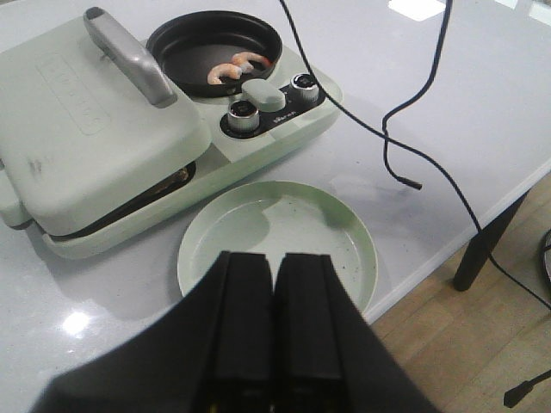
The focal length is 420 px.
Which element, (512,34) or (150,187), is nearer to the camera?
(150,187)

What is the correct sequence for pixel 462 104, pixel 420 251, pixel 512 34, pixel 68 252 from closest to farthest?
pixel 68 252 < pixel 420 251 < pixel 462 104 < pixel 512 34

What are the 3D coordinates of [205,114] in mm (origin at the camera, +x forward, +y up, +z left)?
(466, 80, 78)

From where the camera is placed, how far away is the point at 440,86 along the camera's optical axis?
0.599 meters

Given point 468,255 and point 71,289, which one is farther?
point 468,255

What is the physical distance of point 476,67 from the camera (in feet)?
2.062

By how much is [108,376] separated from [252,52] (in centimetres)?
54.0

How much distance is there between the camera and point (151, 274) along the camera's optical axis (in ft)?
1.327

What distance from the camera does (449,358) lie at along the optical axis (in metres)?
1.119

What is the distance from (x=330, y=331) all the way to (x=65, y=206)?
307 mm

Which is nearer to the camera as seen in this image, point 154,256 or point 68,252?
point 68,252

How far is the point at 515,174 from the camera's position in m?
0.496

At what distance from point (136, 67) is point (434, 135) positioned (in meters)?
0.364

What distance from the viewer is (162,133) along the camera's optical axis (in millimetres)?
364

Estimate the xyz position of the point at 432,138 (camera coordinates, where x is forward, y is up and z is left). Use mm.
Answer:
(532, 61, -196)

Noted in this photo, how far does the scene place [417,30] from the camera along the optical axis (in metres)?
0.694

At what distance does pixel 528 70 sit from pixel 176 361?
2.322 ft

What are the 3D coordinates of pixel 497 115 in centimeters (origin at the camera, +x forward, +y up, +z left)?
(56.1, 9.5, -29.1)

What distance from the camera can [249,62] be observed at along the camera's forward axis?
542mm

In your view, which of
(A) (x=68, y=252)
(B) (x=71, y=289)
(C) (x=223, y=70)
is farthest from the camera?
(C) (x=223, y=70)

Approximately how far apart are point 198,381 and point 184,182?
1.135 feet

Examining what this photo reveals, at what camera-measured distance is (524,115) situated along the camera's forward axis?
562 millimetres

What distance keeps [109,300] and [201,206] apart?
12.6cm
